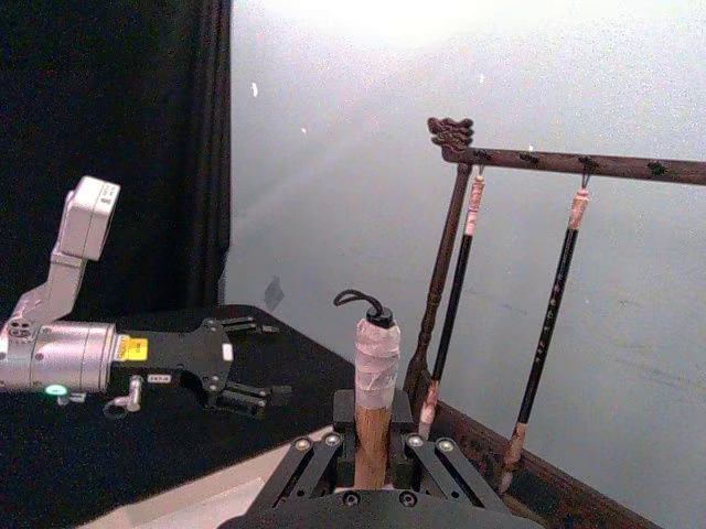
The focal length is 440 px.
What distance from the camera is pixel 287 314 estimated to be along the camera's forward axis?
858 mm

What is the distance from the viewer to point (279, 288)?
873 mm

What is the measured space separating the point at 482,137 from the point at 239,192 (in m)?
0.592

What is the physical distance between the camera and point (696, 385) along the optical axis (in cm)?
39.4

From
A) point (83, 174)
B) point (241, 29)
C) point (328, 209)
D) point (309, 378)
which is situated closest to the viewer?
point (309, 378)

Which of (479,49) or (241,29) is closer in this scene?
(479,49)

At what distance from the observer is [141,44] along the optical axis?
858 mm

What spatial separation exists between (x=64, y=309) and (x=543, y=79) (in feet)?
1.677

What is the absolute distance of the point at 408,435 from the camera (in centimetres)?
13.9

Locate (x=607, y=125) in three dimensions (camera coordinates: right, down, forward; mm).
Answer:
(260, -142, 435)

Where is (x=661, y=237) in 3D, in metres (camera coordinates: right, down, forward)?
(0.294, -0.026, 0.408)

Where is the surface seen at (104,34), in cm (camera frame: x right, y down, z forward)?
(-46.6, -43.7, 81.4)

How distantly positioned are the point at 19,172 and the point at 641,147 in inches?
37.07

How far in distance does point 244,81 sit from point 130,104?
233 mm

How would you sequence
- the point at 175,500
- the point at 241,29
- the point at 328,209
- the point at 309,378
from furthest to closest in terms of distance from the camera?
1. the point at 241,29
2. the point at 328,209
3. the point at 309,378
4. the point at 175,500

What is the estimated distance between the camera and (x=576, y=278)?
18.30 inches

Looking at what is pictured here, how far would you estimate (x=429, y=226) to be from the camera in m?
0.600

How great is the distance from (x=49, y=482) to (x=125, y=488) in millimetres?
69

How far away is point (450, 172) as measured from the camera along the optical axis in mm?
571

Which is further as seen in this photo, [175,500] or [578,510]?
[175,500]

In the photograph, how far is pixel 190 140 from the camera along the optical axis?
3.114 feet

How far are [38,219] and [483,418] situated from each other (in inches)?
32.97

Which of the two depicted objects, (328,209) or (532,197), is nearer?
(532,197)
